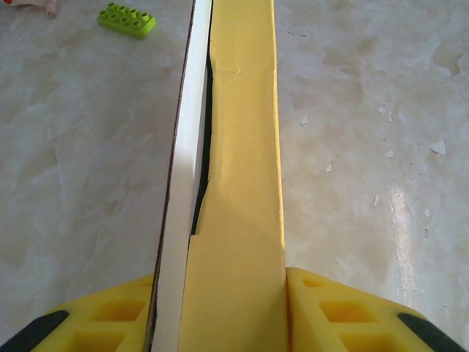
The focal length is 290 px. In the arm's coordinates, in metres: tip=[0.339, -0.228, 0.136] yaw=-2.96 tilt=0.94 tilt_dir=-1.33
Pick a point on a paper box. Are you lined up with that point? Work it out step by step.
Paper box: pixel (239, 182)
Going straight down, the gripper lands at: (232, 283)
Offset right in the picture: about 0.003 m
Offset up in the picture: about 0.029 m
Picture right, in the arm's axes = (cos(yaw), sin(yaw)) = (cos(-2.96), sin(-2.96)) = (-0.984, -0.181)
Picture up, in the arm's axes = (-sin(yaw), cos(yaw)) = (0.181, -0.984)
Move = offset right * picture right + offset up * picture up = 0.003 * (-0.984, -0.181) + 0.029 * (0.181, -0.984) = (0.002, -0.029) m
Goal = tip + move = (0.339, -0.228) + (0.002, -0.029) = (0.341, -0.257) m
Length of the move = sqrt(0.002^2 + (-0.029)^2) = 0.029 m
Lined up (within 0.02 m)? 0.029 >= 0.02, so no
